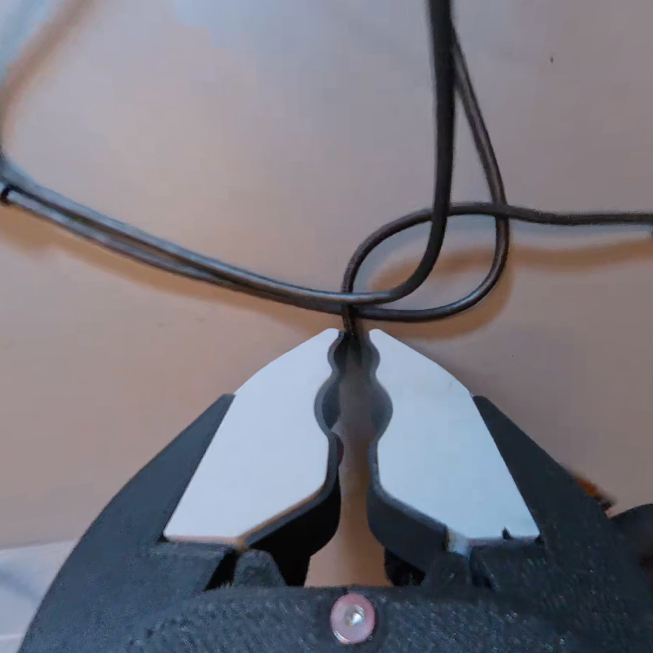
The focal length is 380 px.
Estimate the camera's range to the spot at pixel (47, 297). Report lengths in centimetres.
15.0cm
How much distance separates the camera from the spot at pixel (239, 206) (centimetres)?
14.3cm
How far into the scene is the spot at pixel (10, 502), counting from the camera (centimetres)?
16.4cm
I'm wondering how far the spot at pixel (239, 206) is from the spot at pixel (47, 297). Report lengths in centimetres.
7.9cm
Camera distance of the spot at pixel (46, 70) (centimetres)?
13.8cm
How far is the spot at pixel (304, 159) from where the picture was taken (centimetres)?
14.0cm
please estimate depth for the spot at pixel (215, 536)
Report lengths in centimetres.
6.2cm
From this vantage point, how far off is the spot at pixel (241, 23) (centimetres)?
13.4cm
